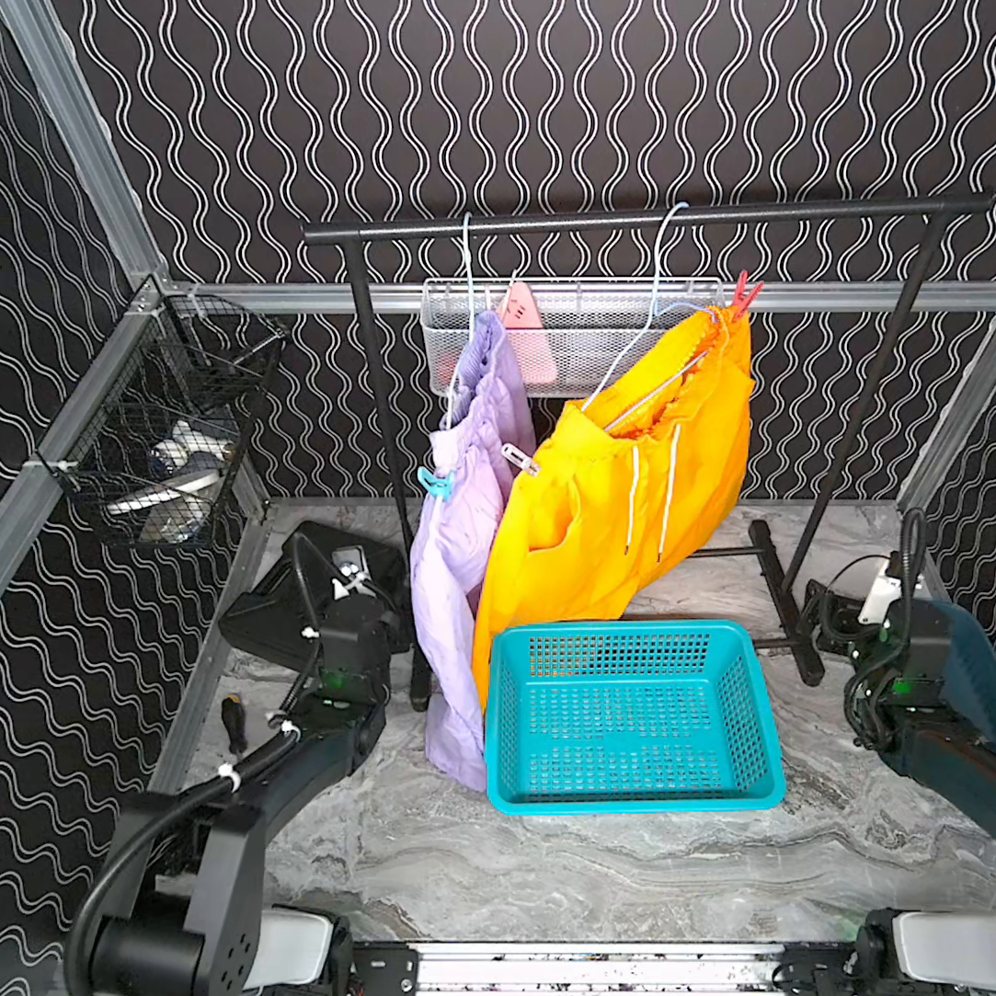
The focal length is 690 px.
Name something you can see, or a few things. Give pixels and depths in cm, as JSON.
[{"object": "orange shorts", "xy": [626, 490], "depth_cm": 80.6}, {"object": "red clothespin", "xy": [744, 300], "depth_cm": 79.3}, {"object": "white clothespin", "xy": [511, 452], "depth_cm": 63.4}, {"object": "pink object in basket", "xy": [529, 343], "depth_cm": 87.9}, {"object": "teal clothespin", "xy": [436, 485], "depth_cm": 57.6}, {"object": "black wire basket", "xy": [151, 463], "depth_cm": 86.0}]
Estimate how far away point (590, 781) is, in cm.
91.2
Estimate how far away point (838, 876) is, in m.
0.837
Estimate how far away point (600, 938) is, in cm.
79.6
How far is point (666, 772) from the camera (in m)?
0.916
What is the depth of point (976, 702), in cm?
97.9
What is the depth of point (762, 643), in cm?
104.9
